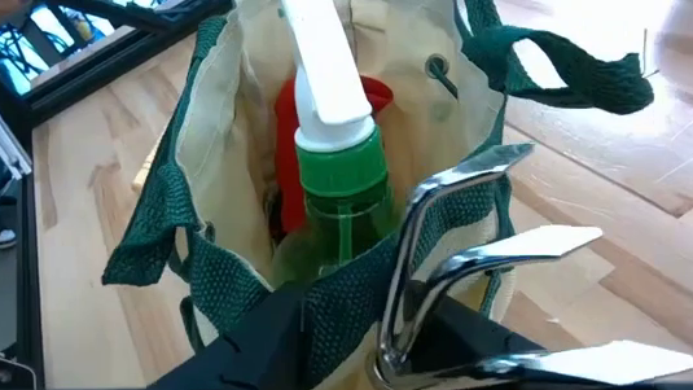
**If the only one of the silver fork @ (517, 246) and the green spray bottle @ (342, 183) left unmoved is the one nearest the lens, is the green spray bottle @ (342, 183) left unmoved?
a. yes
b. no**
b.

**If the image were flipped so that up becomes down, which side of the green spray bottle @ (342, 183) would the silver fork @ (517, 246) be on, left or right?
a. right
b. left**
a.

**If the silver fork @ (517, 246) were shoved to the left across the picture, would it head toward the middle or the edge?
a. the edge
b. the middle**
b.

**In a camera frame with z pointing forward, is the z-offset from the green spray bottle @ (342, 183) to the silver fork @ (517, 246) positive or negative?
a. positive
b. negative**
b.

